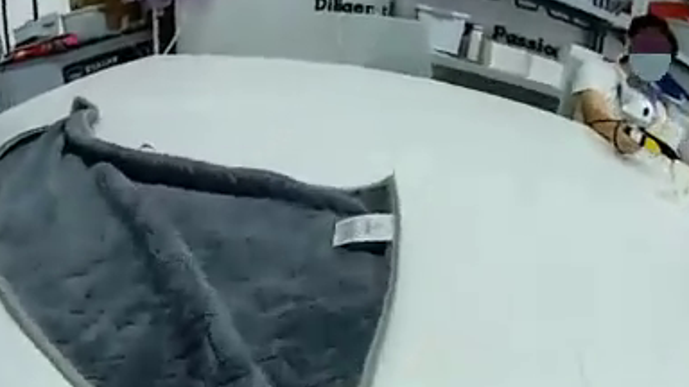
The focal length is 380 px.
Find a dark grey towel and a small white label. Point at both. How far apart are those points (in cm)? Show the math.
Dark grey towel: at (185, 287), depth ~ 24.3 cm
Small white label: at (365, 228), depth ~ 32.0 cm
Offset in the image plane ~ 13.7 cm
Depth offset = 32.0 - 24.3 = 7.7 cm
Distance = sqrt(offset in the image plane**2 + depth offset**2) = sqrt(13.7**2 + 7.7**2) = 15.7 cm
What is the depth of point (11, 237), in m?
0.286
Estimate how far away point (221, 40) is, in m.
2.729
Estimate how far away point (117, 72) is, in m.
1.019
